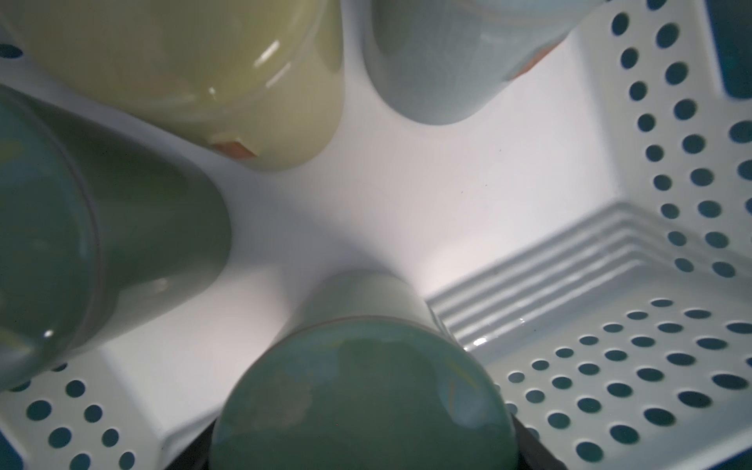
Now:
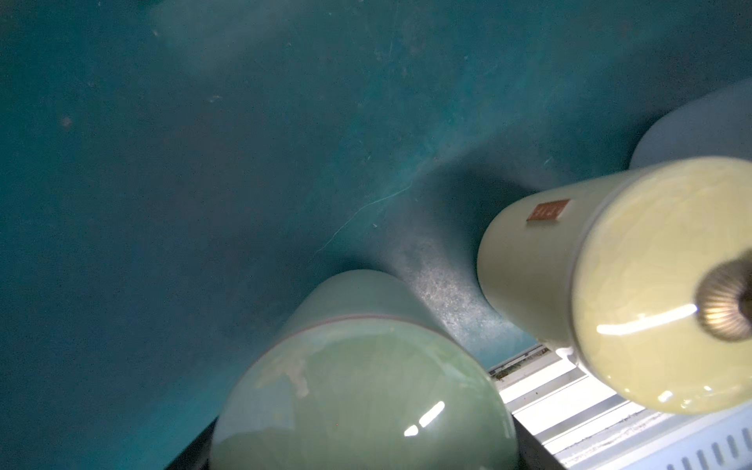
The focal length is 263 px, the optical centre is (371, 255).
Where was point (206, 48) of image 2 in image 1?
out of view
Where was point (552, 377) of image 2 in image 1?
out of view
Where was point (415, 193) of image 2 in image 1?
out of view
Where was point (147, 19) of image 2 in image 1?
out of view
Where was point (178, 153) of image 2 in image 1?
out of view
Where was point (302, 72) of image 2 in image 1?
out of view
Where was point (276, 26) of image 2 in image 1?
out of view
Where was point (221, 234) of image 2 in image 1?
out of view
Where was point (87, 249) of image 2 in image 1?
out of view
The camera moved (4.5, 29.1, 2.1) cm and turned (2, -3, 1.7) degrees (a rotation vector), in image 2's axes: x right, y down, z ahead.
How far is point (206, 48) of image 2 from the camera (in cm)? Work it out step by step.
In image 1: out of view, so can't triangulate
Depth by eye ≈ 15.3 cm
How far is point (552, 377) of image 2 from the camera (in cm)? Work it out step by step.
In image 1: out of view, so can't triangulate
Depth by eye ≈ 17.5 cm
